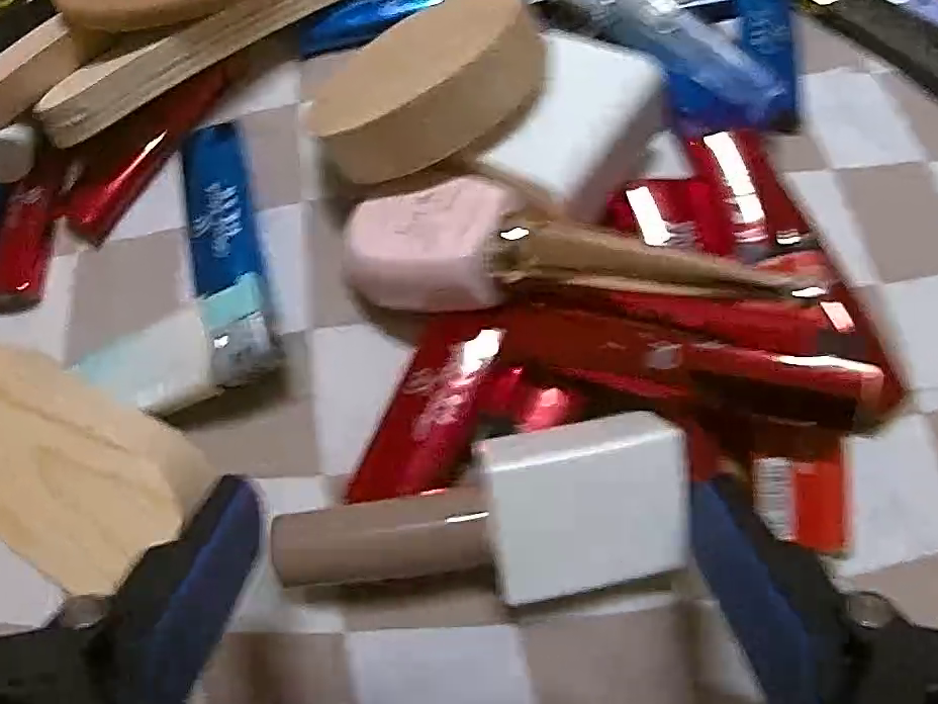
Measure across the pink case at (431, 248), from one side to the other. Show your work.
True span ≈ 2.9 cm
Opposite edges: (431, 187), (431, 312)
Span in the image = 312 − 187 = 125 px
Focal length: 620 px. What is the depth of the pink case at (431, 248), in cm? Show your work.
Distance from the camera = focal length × true span / span in the image = 620 × 2.9 / 125 = 14.4 cm
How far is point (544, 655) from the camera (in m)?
0.122
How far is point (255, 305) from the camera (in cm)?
13.9
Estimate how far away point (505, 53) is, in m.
0.132
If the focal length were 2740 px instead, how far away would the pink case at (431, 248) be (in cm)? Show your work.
Distance from the camera = focal length × true span / span in the image = 2740 × 2.9 / 125 = 63.6 cm
